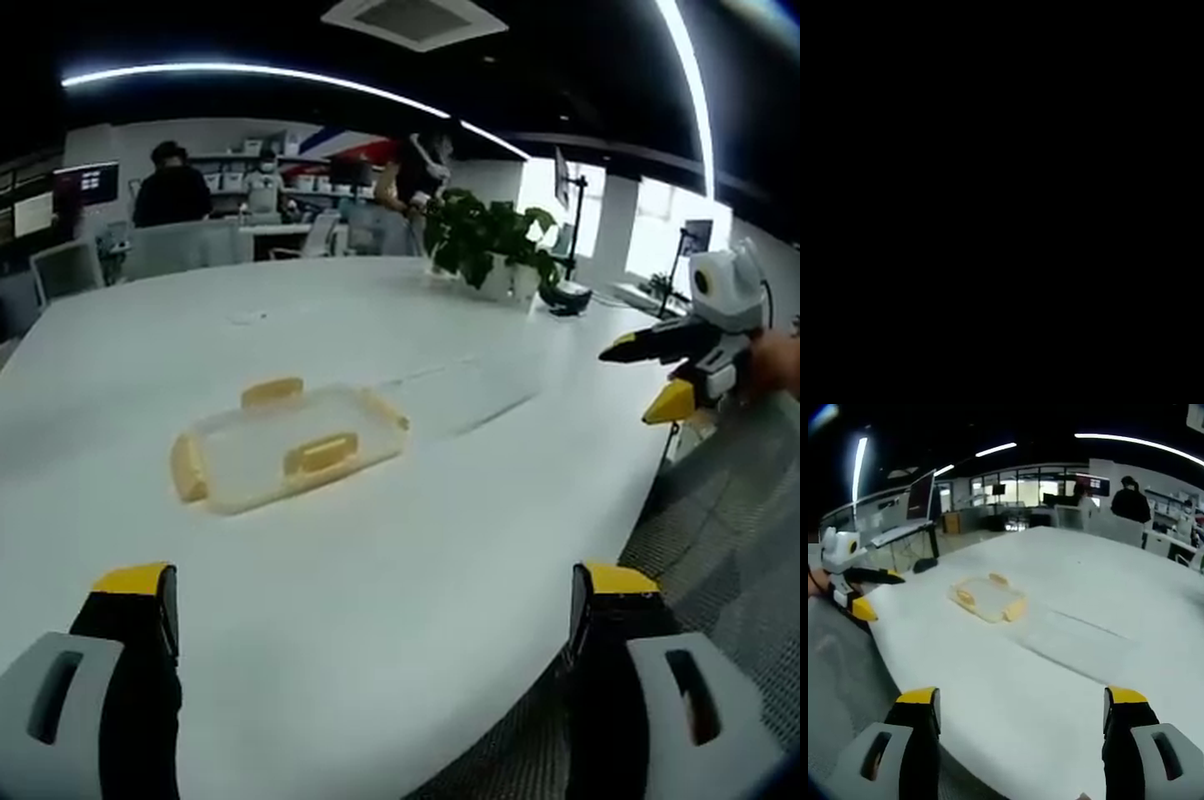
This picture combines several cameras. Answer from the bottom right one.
Depth estimate for the container at x=988, y=598, please. Answer in centimeters. Roughly is fine.
Answer:
Approx. 39 centimeters.
Which one is more in the foreground, the surface at x=905, y=677 or the surface at x=1049, y=495?
Answer:
The surface at x=905, y=677.
Range to the surface at x=1027, y=506? Answer in centimeters. Roughly is fine.
Answer:
Approx. 462 centimeters.
how far away is the surface at x=1027, y=506 from the surface at x=957, y=483
Answer in centimeters. Roughly is fine.
Answer:
Approx. 276 centimeters.
I'd like to know which is nearer the camera: the surface at x=882, y=679 or the surface at x=957, y=483.
Answer:
The surface at x=882, y=679.
Depth of the surface at x=1115, y=609 from the viewer? Answer in centimeters. Roughly is fine.
Answer:
Approx. 33 centimeters.
Checking: how far is the surface at x=965, y=493 from my camera right now? Answer in centimeters. Roughly is fine.
Answer:
Approx. 521 centimeters.
